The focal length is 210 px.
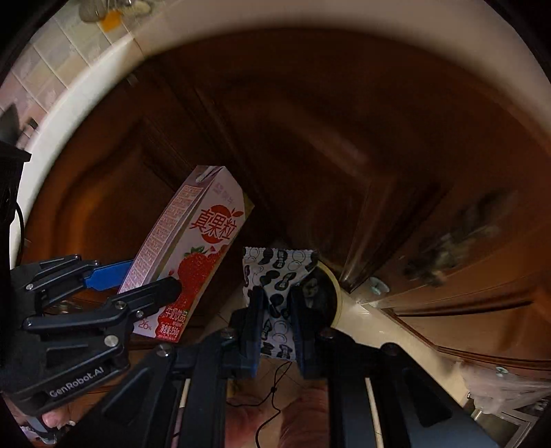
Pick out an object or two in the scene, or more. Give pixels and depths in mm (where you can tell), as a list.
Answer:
- snack wrapper (275, 275): 127 mm
- bin (325, 296)

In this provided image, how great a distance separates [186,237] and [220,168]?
0.054 meters

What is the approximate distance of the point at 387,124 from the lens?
0.083m

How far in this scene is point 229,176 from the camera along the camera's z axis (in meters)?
0.149

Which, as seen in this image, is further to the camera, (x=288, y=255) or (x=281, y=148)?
(x=281, y=148)

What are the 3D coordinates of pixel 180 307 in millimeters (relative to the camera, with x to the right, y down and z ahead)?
(-72, 53, 142)

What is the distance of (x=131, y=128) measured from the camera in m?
0.188

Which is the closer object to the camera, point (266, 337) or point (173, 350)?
point (173, 350)

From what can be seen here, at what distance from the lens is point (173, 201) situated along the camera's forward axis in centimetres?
14.8

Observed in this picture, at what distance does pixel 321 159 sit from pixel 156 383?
0.171 metres

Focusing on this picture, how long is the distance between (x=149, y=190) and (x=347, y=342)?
311mm

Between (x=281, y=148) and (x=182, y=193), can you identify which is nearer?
(x=182, y=193)

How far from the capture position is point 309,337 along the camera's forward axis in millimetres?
80

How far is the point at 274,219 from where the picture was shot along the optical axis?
518 mm

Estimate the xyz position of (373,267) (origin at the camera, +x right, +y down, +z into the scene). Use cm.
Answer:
(13.4, 4.2, 26.7)

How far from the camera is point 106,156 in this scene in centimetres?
18.1

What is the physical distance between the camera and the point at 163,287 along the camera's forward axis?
0.393 ft

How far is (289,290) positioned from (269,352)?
40mm
